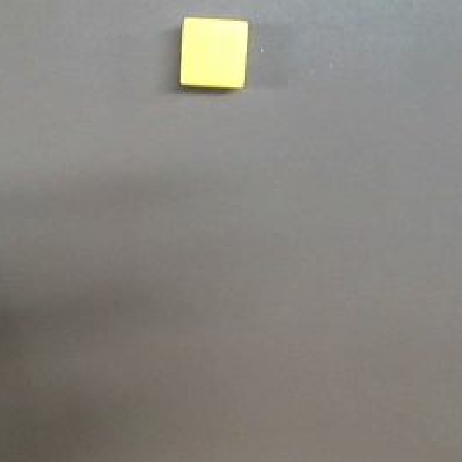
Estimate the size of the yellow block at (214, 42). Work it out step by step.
Real span ≈ 5.1 cm
Edge pixels: (212, 85), (216, 19)
Span in pixels = sqrt((216 - 212)^2 + (85 - 19)^2) = 66 px
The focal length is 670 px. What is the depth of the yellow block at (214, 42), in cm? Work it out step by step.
Distance from the camera = focal length * real span / span in pixels = 670 * 5.1 / 66 = 51.8 cm
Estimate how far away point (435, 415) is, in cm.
63.8
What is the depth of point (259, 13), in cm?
55.1
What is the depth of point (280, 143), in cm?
57.7
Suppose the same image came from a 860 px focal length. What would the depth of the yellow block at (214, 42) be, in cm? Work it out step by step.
Distance from the camera = focal length * real span / span in pixels = 860 * 5.1 / 66 = 66.5 cm
